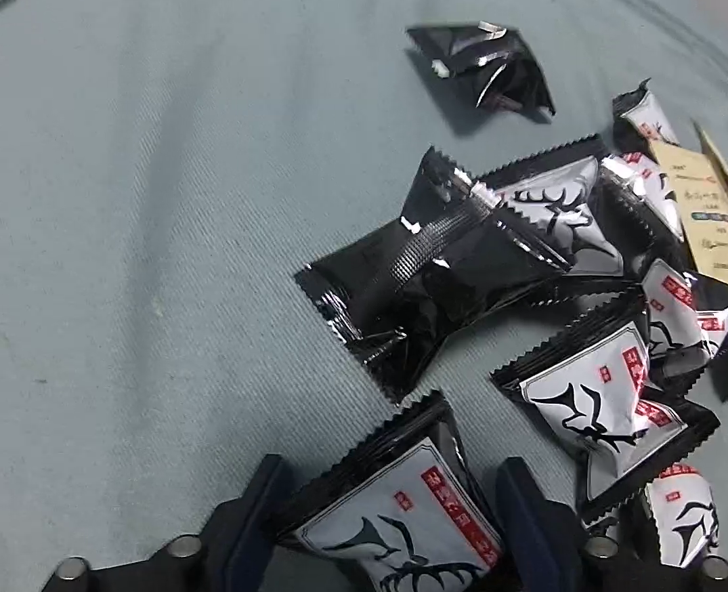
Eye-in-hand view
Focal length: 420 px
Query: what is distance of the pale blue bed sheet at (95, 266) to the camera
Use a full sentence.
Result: The depth at the pale blue bed sheet at (95, 266) is 127 millimeters.
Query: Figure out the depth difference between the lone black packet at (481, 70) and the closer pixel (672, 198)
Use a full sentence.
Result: The difference in camera distance, the lone black packet at (481, 70) minus pixel (672, 198), is 29 millimeters.
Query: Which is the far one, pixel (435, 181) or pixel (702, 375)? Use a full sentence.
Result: In terms of distance to the camera, between pixel (435, 181) and pixel (702, 375) the larger belongs to pixel (702, 375).
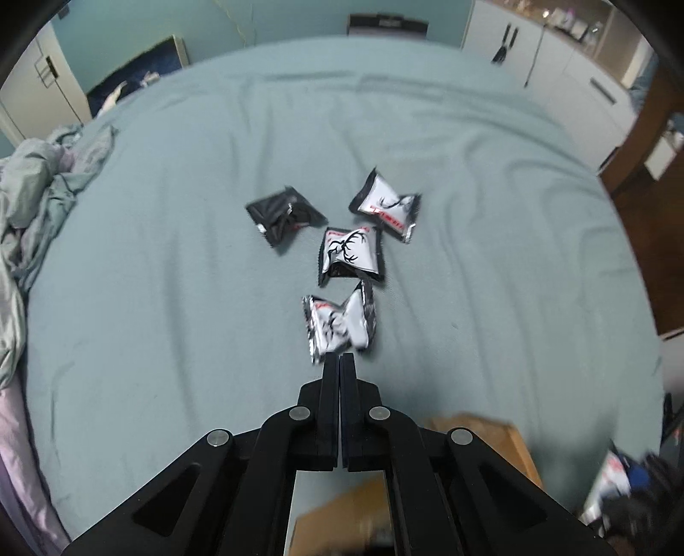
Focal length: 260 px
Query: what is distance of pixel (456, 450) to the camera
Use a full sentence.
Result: The depth at pixel (456, 450) is 57 millimeters.
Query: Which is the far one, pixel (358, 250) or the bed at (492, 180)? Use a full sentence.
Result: In terms of distance to the camera, between pixel (358, 250) and the bed at (492, 180) the larger belongs to the bed at (492, 180).
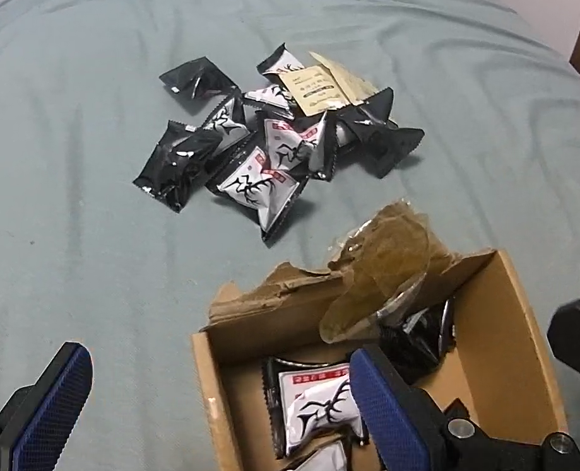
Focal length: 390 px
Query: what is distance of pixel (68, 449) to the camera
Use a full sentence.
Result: The depth at pixel (68, 449) is 185 millimeters.
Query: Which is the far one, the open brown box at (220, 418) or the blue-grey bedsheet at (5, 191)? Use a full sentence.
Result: In terms of distance to the camera, between the open brown box at (220, 418) and the blue-grey bedsheet at (5, 191) the larger belongs to the blue-grey bedsheet.
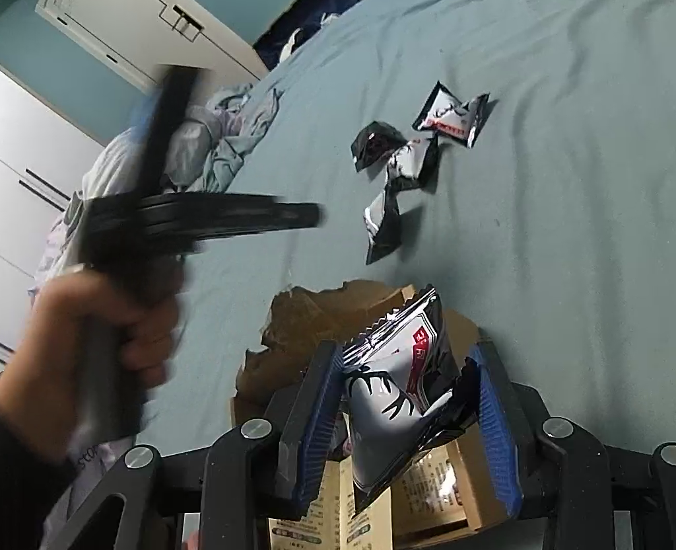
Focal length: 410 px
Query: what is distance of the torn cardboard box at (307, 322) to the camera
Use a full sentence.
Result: The depth at the torn cardboard box at (307, 322) is 250 millimeters.
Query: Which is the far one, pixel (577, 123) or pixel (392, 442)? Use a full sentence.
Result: In terms of distance to the camera, between pixel (577, 123) and pixel (392, 442) the larger belongs to pixel (577, 123).
